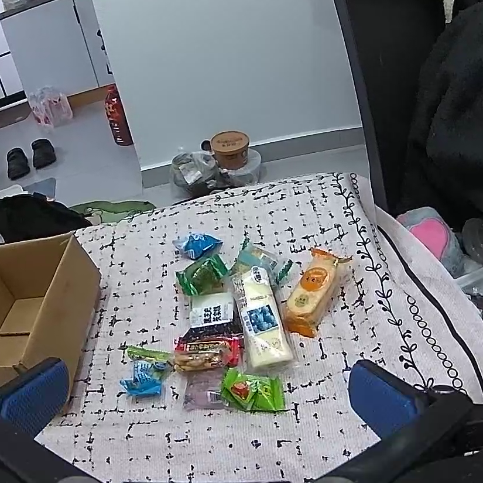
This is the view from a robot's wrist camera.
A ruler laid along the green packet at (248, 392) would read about 6.2cm.
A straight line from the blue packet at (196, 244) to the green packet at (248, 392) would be 23.9cm long.
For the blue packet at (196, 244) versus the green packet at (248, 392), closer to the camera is the green packet.
